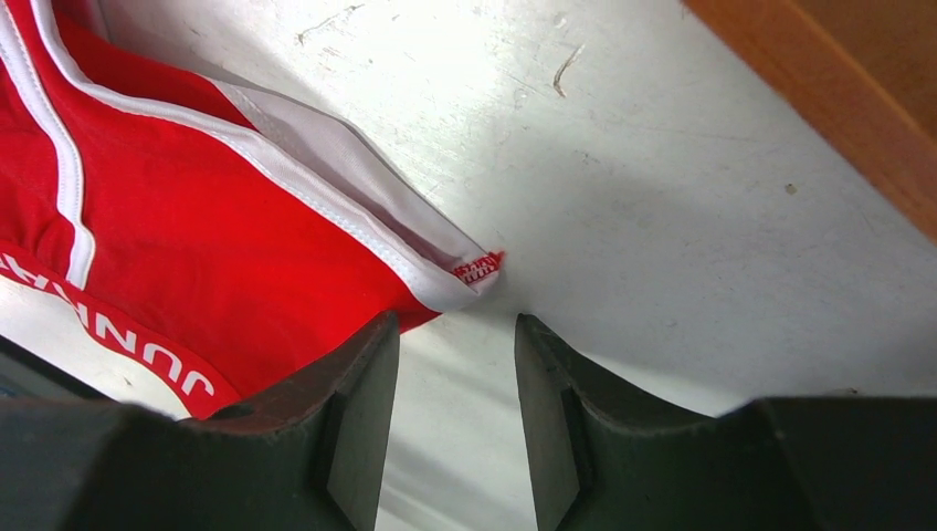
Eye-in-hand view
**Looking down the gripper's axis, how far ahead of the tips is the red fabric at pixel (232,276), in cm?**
3.0

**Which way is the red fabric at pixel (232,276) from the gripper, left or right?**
left

